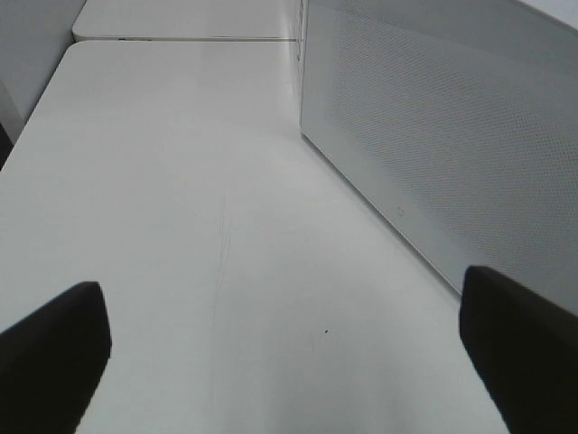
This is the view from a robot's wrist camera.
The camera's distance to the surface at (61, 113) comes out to 57.8 cm.
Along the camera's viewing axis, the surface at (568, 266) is 29.4 cm out.
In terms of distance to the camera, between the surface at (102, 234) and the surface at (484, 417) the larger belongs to the surface at (102, 234).
